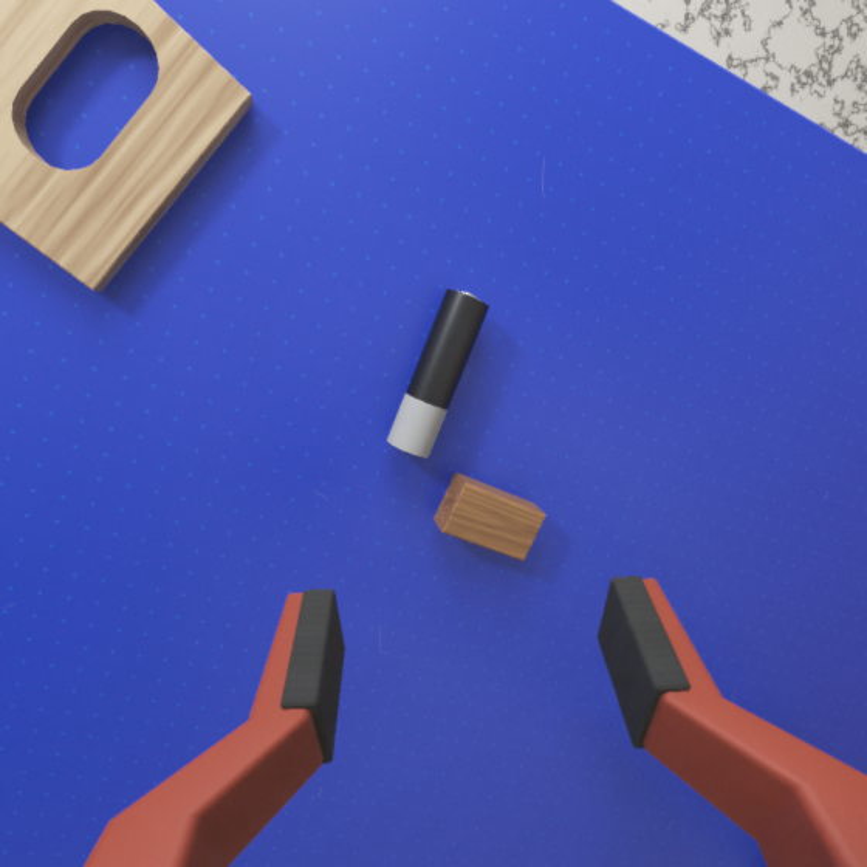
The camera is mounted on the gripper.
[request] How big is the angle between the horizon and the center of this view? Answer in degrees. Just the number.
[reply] 72
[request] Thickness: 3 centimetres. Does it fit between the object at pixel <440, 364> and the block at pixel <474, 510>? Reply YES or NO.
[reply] NO.
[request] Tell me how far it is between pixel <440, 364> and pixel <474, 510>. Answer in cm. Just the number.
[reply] 6
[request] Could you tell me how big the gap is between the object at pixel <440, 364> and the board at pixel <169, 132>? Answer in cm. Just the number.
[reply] 9
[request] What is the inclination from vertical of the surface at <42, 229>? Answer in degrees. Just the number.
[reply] 90
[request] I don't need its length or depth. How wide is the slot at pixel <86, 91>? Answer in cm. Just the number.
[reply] 3
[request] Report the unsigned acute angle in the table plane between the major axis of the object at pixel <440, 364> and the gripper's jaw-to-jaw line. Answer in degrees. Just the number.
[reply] 66
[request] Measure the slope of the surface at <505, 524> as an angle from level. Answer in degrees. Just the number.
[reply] 0
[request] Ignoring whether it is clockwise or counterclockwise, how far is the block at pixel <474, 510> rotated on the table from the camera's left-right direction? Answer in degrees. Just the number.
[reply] 25
